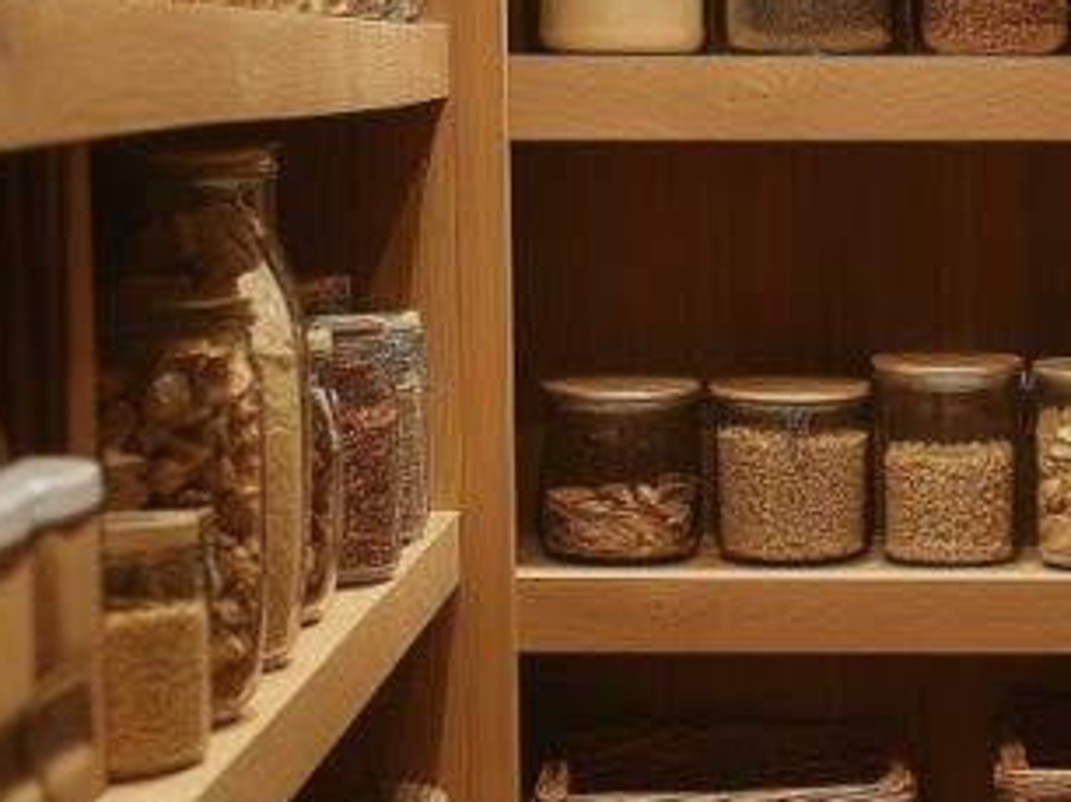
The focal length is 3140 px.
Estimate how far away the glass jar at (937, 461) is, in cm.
303.7
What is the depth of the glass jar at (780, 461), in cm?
302.3
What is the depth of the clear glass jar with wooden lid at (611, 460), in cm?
303.1
